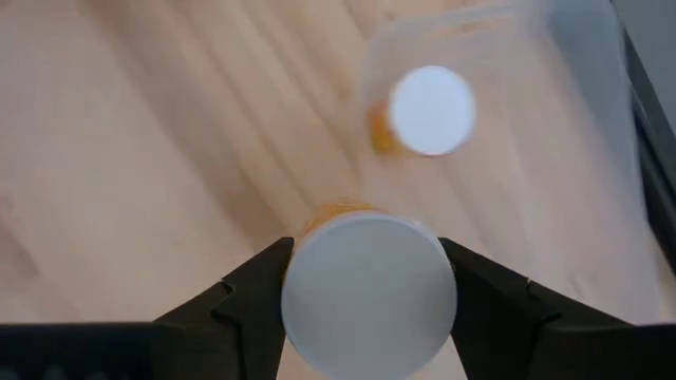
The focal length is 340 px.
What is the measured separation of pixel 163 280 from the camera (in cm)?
23.4

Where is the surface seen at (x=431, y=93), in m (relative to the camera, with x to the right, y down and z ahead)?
(0.051, -0.051, 0.178)

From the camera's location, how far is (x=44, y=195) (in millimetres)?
219

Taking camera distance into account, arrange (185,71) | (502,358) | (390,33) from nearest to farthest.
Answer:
(502,358)
(185,71)
(390,33)

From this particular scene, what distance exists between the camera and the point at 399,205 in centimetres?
25.8

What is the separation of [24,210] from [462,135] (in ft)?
0.893

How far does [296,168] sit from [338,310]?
0.166m

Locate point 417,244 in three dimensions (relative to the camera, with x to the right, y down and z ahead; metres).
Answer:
(0.021, 0.013, 0.088)

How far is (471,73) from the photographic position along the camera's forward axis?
263 millimetres

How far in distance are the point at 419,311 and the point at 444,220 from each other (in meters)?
0.187

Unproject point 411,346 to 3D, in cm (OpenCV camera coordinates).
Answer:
(2.0, 4.0, 8.9)

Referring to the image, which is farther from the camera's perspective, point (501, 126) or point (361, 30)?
point (501, 126)

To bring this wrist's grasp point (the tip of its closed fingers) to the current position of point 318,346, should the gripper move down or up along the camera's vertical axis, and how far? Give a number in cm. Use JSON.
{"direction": "down", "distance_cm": 2.1}

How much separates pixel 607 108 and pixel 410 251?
0.983ft

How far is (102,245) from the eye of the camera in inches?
8.91

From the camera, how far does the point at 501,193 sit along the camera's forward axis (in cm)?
27.2

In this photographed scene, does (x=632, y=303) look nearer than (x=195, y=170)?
No

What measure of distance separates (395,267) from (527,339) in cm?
3.3

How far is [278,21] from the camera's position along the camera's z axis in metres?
0.236

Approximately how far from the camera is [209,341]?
4.9 centimetres

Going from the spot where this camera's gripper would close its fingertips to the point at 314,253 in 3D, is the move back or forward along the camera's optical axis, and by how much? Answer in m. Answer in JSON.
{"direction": "back", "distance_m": 0.022}

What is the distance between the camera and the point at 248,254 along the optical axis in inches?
9.56

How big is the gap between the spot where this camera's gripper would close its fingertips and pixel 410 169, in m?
0.160

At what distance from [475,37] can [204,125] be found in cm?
21.4

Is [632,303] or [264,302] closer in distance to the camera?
[264,302]

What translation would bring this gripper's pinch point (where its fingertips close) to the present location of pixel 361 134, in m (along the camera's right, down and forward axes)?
(0.010, -0.061, 0.141)

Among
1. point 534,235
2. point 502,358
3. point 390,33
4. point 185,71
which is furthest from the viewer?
point 534,235
